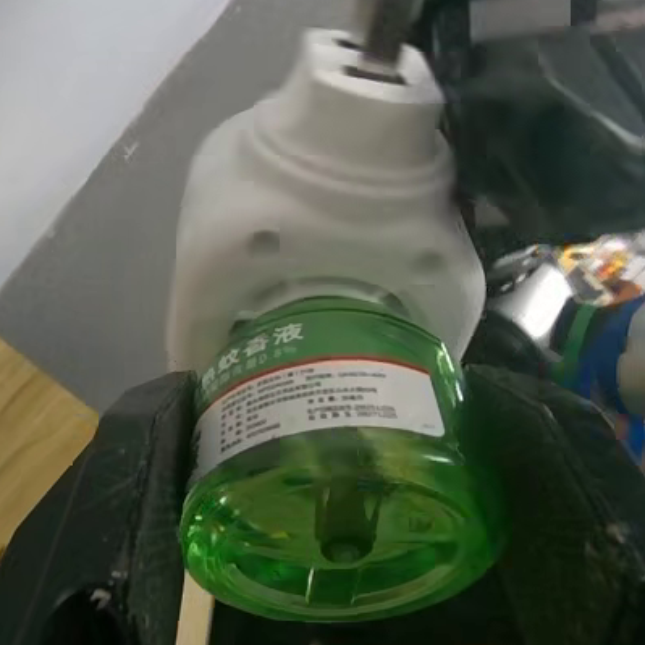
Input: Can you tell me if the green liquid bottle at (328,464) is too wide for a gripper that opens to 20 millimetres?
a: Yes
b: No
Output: a
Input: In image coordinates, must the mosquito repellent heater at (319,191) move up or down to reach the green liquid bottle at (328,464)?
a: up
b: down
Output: b
